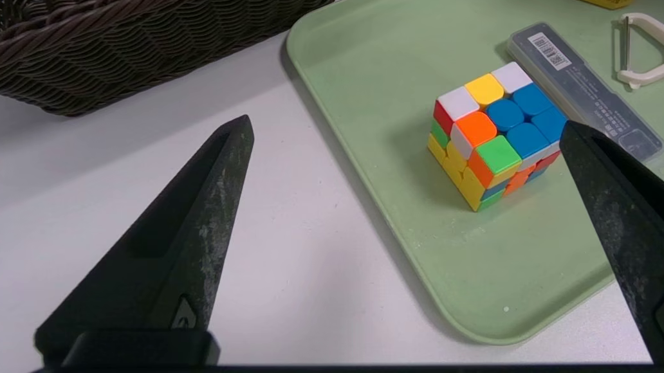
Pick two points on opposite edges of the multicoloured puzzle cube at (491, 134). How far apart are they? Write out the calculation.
True size ≈ 7.3 cm
Edge pixels: (444, 168), (546, 96)
Size in pixels = √((546 - 444)² + (168 - 96)²) = 125 px
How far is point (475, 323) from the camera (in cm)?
22.5
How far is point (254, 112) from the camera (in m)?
0.299
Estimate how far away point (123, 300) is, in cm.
6.4
